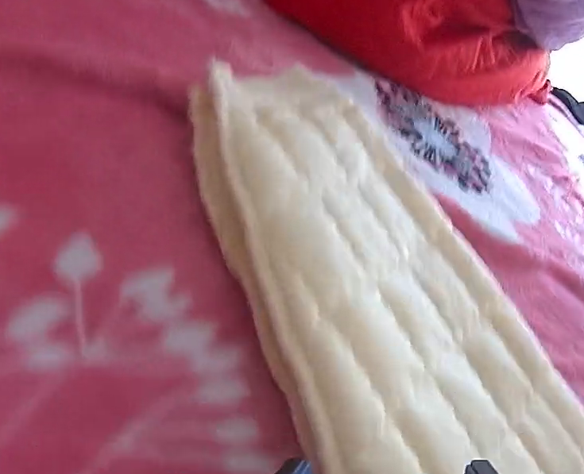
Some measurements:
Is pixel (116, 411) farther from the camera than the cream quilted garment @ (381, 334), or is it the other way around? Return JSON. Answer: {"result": "cream quilted garment @ (381, 334)"}
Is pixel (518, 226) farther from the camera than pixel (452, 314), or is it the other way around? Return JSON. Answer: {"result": "pixel (518, 226)"}
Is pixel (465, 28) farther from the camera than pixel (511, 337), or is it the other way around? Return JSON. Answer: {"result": "pixel (465, 28)"}
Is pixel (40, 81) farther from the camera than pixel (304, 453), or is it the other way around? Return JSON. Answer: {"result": "pixel (40, 81)"}
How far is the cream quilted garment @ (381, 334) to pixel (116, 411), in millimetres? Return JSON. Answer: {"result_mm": 96}
